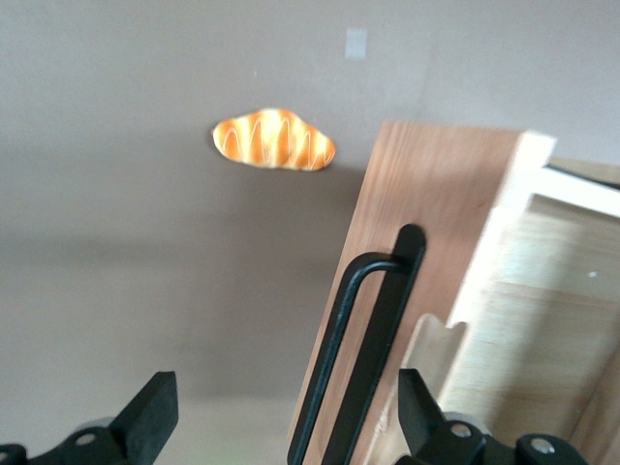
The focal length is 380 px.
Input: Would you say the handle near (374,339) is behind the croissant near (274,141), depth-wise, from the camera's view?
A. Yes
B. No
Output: B
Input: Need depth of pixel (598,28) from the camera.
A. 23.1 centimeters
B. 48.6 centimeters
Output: B
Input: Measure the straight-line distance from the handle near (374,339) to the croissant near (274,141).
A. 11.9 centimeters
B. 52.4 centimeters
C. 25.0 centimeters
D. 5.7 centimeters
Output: C
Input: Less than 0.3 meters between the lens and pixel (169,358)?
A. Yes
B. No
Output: B
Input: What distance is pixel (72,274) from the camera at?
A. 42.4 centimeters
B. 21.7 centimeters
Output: A
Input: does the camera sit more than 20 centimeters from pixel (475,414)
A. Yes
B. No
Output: A
